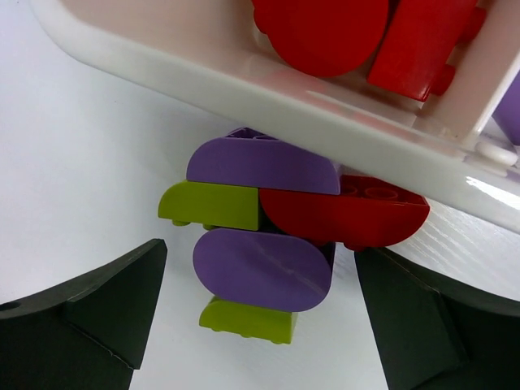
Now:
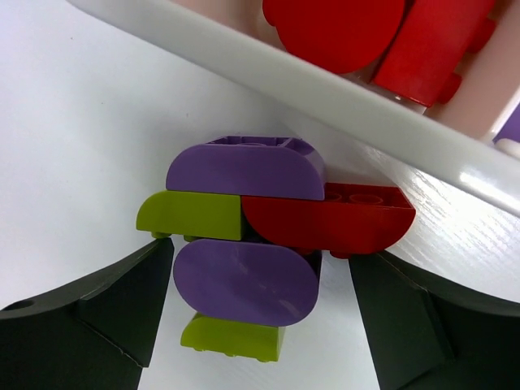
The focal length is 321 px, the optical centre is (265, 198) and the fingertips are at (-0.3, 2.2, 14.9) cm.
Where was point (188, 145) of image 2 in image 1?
[208, 138]
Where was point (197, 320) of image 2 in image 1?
[215, 303]
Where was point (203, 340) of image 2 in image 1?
[220, 322]
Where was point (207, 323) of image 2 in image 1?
[224, 306]
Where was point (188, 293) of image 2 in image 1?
[207, 278]
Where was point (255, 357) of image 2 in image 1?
[269, 339]
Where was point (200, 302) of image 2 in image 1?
[217, 287]
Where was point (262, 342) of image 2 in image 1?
[276, 325]
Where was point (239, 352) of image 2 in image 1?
[254, 334]
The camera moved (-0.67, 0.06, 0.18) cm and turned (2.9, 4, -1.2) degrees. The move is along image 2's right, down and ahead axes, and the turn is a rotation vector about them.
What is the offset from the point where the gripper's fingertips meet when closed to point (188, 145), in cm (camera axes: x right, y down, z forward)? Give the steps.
Match in image 1: (208, 138)
Lens distortion: small
With the camera's turn undone = (208, 138) rotated by (-2.9, -4, 1.2) degrees = (186, 152)
Disparity in y = 152 - 145 = 7 px, too small to triangulate
Estimated depth: about 15.3 cm
Right of the camera = (x - centre x) * depth / focal length = (188 - 265) * 15.3 / 321 = -3.7 cm
Down from the camera = (y - centre y) * depth / focal length = (145 - 198) * 15.3 / 321 = -2.5 cm
From the fingertips = (right, down, depth) - fingertips = (-3.7, -2.5, 15.3) - (-0.3, 2.2, 14.9) = (-3.4, -4.7, 0.4) cm
Between the fingers? no
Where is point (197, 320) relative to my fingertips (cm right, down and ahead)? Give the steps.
Match in image 1: (215, 303)
Lens distortion: small
With the camera's turn undone = (215, 303) rotated by (-2.9, -4, 1.2) degrees = (188, 322)
Disparity in x = 188 - 197 = -9 px, too small to triangulate
Estimated depth: about 14.3 cm
Right of the camera = (x - centre x) * depth / focal length = (197 - 265) * 14.3 / 321 = -3.0 cm
Down from the camera = (y - centre y) * depth / focal length = (320 - 198) * 14.3 / 321 = 5.4 cm
From the fingertips = (right, down, depth) - fingertips = (-3.0, 5.4, 14.3) - (-0.3, 2.2, 14.9) = (-2.7, 3.2, -0.6) cm
Between the fingers? maybe
